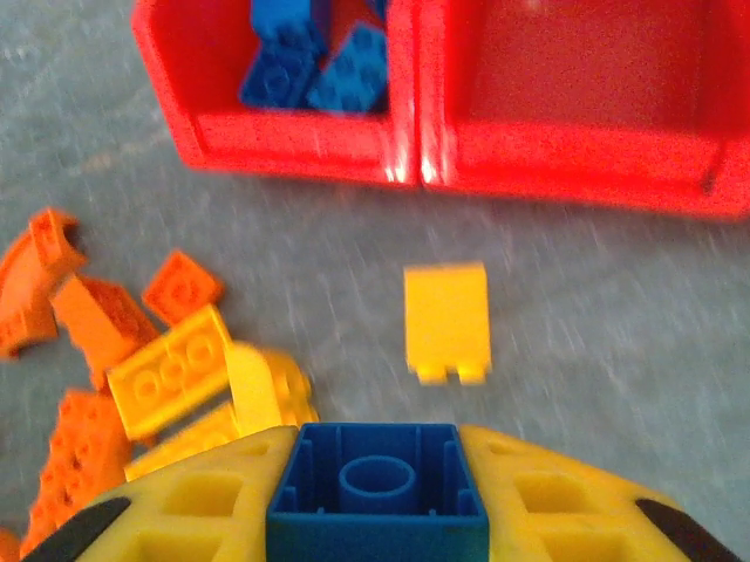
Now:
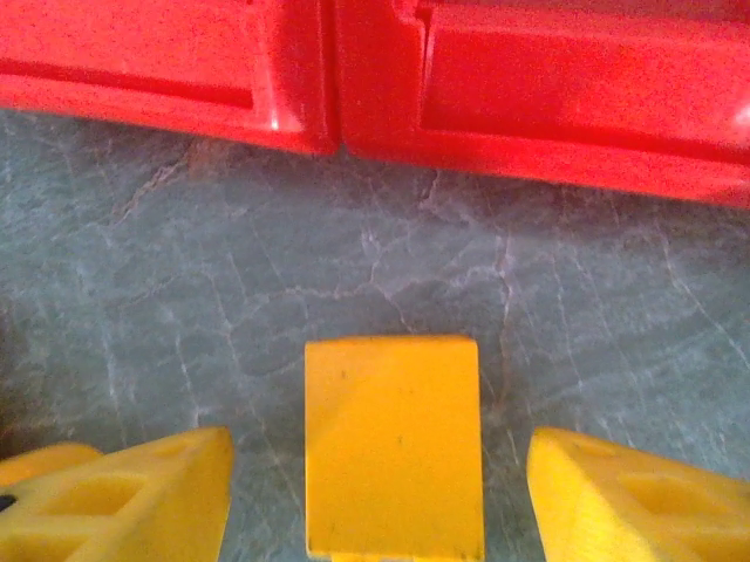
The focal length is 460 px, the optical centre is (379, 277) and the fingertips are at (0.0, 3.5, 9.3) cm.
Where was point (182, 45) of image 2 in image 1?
[349, 140]
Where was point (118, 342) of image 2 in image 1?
[294, 294]
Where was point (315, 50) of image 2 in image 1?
[411, 141]
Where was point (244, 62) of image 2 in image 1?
[377, 147]
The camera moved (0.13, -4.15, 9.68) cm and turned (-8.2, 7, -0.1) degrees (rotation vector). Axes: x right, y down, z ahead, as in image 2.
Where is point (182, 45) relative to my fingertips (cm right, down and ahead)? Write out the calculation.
In image 1: (349, 140)
Lens distortion: small
Corrected for the turn = (349, 140) rotated by (8.2, -7, 0.1) degrees = (289, 61)
Shift in x = 289 − 182 = 107 px
Pixels from centre = 289 − 379 = -90 px
Depth = (focal length × move right − pixels from centre × move ahead) / shift = (460 × 0.13 − (-90) × 9.68) / 107 = (59.8 − (-871.2)) / 107 = 931 / 107 = 8.7 cm
Right of the camera = (x − centre x) × depth / focal length = (182 − 379) × 8.7 / 460 = -3.7 cm
Down from the camera = (y − centre y) × depth / focal length = (45 − 277) × 8.7 / 460 = -4.4 cm
From the fingertips = (right, down, depth) − fingertips = (-3.7, -4.4, 8.7) − (0.0, 3.5, 9.3) = (-3.7, -7.9, -0.6) cm
Between the fingers? no
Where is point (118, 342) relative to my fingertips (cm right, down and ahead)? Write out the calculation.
In image 1: (294, 294)
Lens distortion: small
Corrected for the turn = (294, 294) rotated by (8.2, -7, 0.1) degrees = (234, 227)
Shift in x = 234 − 118 = 116 px
Pixels from centre = 234 − 379 = -145 px
Depth = (focal length × move right − pixels from centre × move ahead) / shift = (460 × 0.13 − (-145) × 9.68) / 116 = (59.8 − (-1403.6)) / 116 = 1463.4 / 116 = 12.6 cm
Right of the camera = (x − centre x) × depth / focal length = (118 − 379) × 12.6 / 460 = -7.1 cm
Down from the camera = (y − centre y) × depth / focal length = (342 − 277) × 12.6 / 460 = 1.8 cm
From the fingertips = (right, down, depth) − fingertips = (-7.1, 1.8, 12.6) − (0.0, 3.5, 9.3) = (-7.1, -1.7, 3.3) cm
Between the fingers? no
